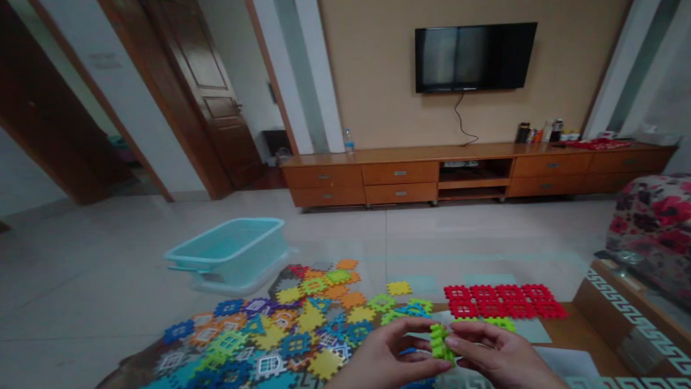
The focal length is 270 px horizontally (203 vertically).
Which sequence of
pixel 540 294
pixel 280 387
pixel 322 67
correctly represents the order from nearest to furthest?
pixel 280 387 → pixel 540 294 → pixel 322 67

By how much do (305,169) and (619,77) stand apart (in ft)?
7.176

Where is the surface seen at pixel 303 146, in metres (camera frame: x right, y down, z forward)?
(-0.299, -0.461, 2.281)

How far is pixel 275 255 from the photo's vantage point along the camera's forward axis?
759 millimetres

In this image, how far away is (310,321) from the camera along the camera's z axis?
1.691 feet

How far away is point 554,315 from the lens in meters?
0.425

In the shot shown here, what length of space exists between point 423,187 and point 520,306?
1505 millimetres

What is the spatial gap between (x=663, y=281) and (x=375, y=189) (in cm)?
159.4

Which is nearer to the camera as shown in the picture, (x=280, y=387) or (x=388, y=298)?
(x=280, y=387)

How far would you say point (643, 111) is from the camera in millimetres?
1656

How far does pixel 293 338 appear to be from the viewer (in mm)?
471

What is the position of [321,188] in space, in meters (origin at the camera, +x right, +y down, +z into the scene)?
(-0.153, -0.046, 1.995)

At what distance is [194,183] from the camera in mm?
2854

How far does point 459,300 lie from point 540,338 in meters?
0.165

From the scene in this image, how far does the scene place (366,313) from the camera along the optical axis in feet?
1.695

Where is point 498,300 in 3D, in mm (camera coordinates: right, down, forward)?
(315, 286, 485)

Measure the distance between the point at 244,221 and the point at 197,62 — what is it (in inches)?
97.25

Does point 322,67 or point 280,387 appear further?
point 322,67

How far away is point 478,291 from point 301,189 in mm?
1671

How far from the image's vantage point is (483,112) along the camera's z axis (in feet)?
6.488

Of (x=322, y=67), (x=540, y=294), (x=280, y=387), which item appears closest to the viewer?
(x=280, y=387)

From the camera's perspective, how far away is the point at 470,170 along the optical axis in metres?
2.201
